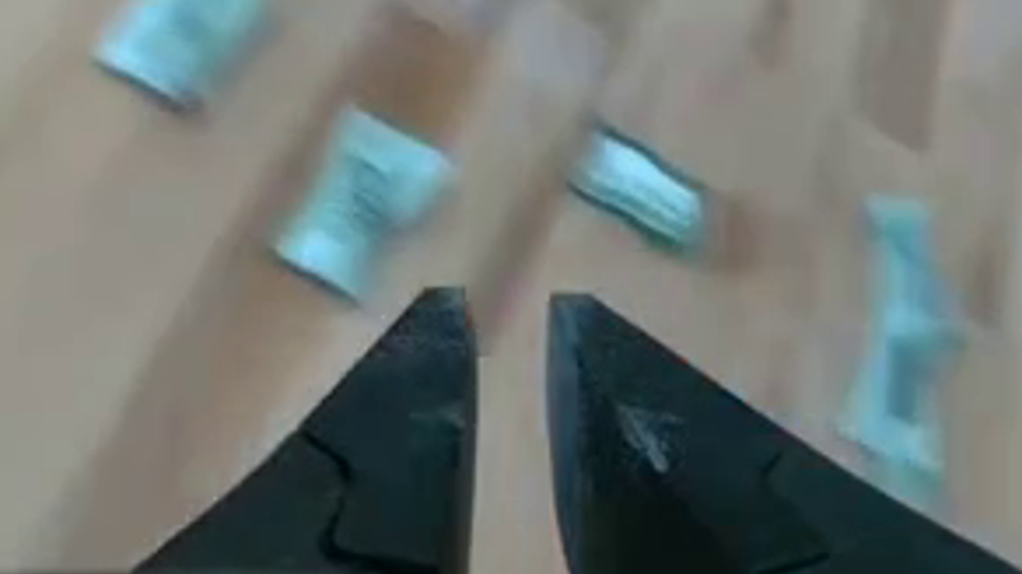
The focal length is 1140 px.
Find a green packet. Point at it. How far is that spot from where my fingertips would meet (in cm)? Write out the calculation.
Where the fingertips would meet: at (521, 356), depth ≈ 11.0 cm
Green packet: at (383, 180), depth ≈ 35.7 cm
Forward = object depth - fingertip depth = 35.7 - 11.0 = 24.7 cm
Right of the fingertips ≈ -2.1 cm
Down from the fingertips ≈ -1.2 cm
Total distance = √(forward² + right² + down²) = √(24.7² + (-2.1)² + (-1.2)²) = 24.8 cm
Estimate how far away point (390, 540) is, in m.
0.062
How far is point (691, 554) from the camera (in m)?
0.069
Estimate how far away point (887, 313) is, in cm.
40.8
